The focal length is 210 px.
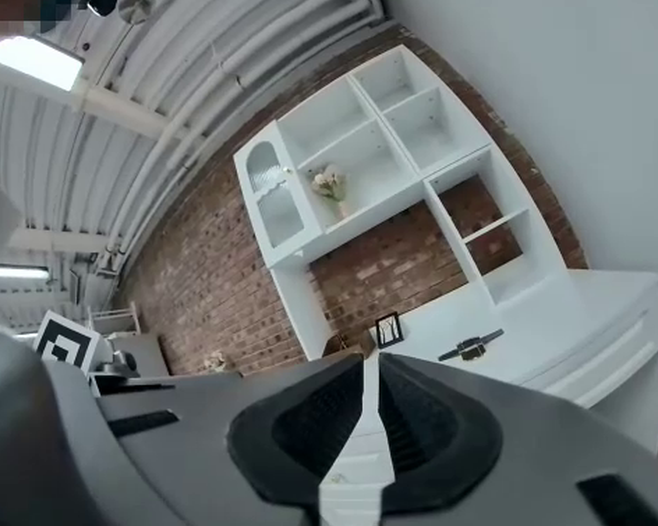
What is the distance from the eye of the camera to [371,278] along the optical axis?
41.10 inches

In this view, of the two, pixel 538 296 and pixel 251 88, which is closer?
pixel 538 296

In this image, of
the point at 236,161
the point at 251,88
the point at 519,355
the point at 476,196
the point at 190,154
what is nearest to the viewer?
the point at 519,355

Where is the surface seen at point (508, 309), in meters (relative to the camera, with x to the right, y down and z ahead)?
(0.546, 0.153, 0.504)

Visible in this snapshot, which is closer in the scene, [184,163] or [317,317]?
[317,317]

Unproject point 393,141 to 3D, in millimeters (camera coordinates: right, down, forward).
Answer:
(231, -456, 690)

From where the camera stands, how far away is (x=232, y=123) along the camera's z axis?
4.832ft

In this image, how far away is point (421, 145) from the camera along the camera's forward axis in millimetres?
853

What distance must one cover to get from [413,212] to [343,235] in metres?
0.37

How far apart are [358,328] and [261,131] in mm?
1127

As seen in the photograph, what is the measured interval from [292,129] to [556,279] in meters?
1.29

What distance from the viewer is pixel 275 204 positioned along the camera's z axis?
904mm

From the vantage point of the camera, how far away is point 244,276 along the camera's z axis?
4.725ft

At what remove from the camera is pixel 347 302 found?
43.40 inches

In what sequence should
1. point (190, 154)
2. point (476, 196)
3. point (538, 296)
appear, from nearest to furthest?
1. point (538, 296)
2. point (476, 196)
3. point (190, 154)

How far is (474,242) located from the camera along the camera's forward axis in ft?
2.69

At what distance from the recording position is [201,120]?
1.30 metres

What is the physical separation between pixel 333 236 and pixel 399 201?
305mm

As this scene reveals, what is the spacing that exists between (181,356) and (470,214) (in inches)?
106.02

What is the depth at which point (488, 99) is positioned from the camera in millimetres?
710

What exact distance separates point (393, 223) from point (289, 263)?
53.3cm

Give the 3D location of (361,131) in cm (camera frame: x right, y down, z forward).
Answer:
(12.1, -54.0, 76.9)
